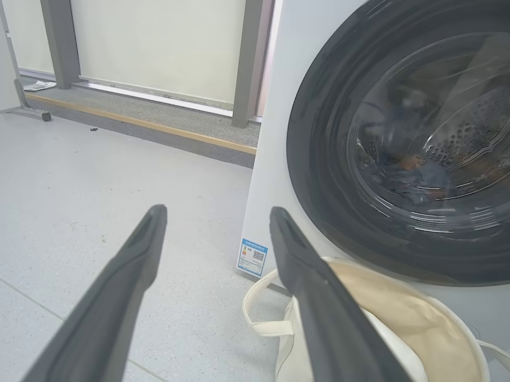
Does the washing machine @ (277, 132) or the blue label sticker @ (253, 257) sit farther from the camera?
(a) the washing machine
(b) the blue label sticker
(b) the blue label sticker

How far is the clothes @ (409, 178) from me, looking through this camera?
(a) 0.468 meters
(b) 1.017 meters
(a) 0.468 meters

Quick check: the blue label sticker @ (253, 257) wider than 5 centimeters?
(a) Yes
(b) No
(a) Yes

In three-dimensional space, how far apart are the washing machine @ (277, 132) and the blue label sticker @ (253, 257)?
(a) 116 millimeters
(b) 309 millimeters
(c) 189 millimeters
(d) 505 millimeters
(b) 309 millimeters

